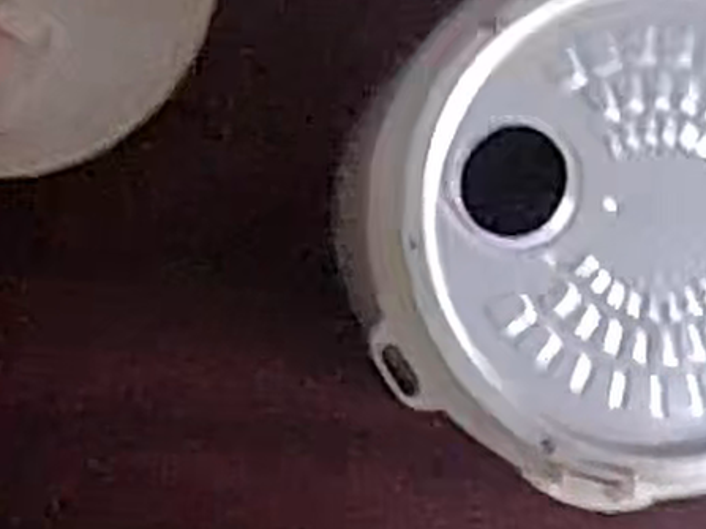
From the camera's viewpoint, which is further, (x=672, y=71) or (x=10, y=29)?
(x=10, y=29)

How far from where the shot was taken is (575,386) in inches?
18.11

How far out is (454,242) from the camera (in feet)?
1.480

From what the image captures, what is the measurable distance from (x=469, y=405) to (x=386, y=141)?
0.100 m

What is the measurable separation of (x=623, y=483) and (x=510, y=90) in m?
0.149

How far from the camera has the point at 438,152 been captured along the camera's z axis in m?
0.448

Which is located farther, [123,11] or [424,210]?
[123,11]

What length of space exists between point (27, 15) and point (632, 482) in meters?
0.333

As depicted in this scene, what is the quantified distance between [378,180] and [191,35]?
165 millimetres

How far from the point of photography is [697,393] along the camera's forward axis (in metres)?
0.464

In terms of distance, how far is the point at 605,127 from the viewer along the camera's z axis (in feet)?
1.503

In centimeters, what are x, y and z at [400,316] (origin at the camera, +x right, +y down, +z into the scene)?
(1.7, 1.9, 45.8)

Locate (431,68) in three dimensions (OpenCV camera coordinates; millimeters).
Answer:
(29, -71, 451)

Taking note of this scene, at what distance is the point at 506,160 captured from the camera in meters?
0.453

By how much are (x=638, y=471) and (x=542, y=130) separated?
12.9 centimetres

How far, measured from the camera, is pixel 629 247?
0.462 metres

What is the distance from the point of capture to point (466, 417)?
18.15 inches

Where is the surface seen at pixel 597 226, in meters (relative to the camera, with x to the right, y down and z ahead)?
(0.090, -0.014, 0.461)

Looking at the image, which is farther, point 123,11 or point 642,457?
point 123,11

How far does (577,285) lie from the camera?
0.460m

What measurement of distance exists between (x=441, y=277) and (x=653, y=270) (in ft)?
0.262
